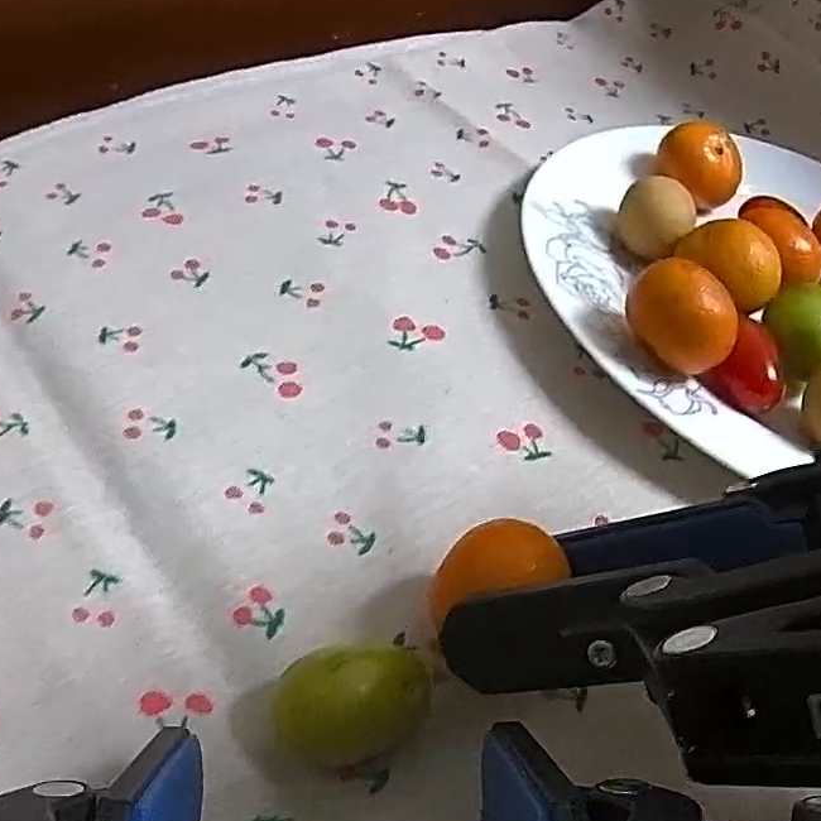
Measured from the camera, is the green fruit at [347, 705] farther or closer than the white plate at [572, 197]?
Closer

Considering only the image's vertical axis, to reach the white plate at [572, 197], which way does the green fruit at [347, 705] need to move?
Up

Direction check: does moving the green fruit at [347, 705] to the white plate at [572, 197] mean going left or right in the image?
Right

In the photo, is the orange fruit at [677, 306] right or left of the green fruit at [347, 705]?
Right

